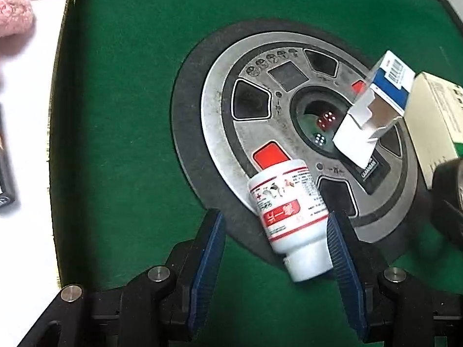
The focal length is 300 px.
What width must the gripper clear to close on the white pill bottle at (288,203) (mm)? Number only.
34
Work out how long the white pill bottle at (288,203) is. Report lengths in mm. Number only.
63
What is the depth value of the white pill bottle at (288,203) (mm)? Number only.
150
